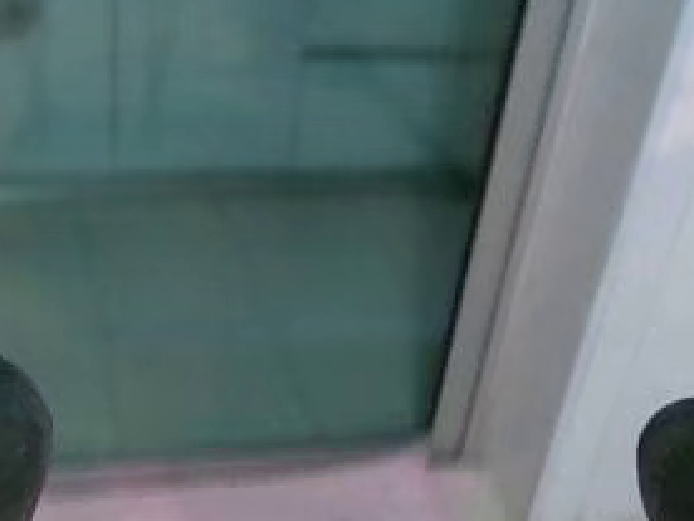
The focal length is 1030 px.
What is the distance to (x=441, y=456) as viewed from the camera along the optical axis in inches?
48.50

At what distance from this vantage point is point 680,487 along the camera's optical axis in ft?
0.319

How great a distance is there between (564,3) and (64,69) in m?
0.470

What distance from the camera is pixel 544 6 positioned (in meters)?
1.001

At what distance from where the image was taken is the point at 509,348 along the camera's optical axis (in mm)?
1136

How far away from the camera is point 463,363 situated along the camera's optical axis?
3.859ft

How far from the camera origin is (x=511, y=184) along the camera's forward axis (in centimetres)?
108.5

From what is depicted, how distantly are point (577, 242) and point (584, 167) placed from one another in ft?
0.241

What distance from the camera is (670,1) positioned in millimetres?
891

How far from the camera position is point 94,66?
93.2 centimetres

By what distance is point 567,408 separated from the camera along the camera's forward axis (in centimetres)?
106.1

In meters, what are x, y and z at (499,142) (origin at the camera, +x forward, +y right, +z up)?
(1.062, 0.152, 0.118)

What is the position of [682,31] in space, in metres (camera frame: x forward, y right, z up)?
(0.882, 0.276, 0.188)

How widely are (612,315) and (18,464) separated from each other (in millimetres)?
967

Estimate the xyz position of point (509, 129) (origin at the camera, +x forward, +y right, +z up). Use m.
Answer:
(1.056, 0.161, 0.130)
